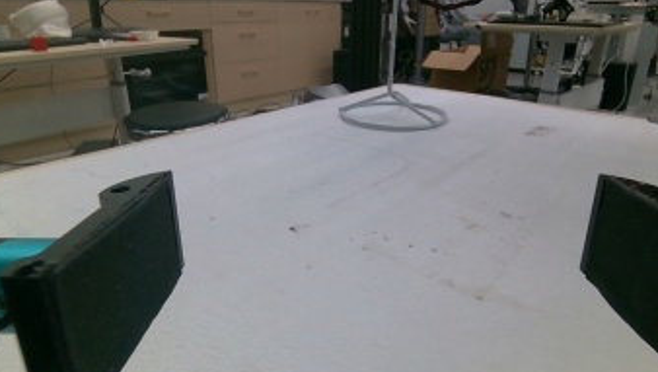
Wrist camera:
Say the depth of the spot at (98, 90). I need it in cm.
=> about 184.0cm
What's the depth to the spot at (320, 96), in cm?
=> about 248.2cm
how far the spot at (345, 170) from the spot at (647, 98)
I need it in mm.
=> about 3885mm
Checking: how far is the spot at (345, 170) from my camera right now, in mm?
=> about 370mm
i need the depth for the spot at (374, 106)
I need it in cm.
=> about 59.1cm
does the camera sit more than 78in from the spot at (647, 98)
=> yep
